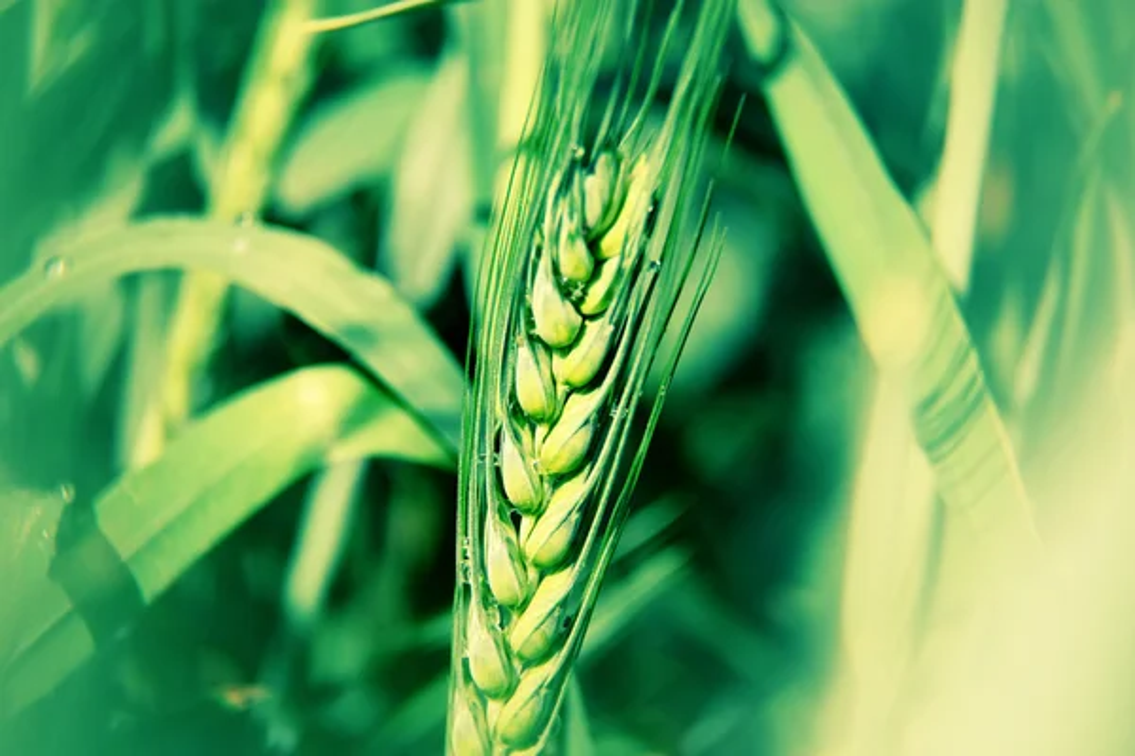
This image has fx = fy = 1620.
- How wide does the out-of-focus grass blade at (432, 189) measure? Tell me briefly.
- Just about 1.0 centimeters.
- Depth of the grain kernel at (504, 564) from the viewer? Tell me briefly.
- It's 16.5 centimeters away.
- Straight-line distance, the grain kernel at (504, 564) to the out-of-focus grass blade at (432, 189)? Tell me briefly.
- Estimated: 6.1 centimeters.
- Report the depth value at the out-of-focus grass blade at (432, 189). Tell me briefly.
- About 20.6 centimeters from the camera.
- Depth reading at the unripe green grain at (553, 309)? Tell me briefly.
- About 16.5 centimeters.
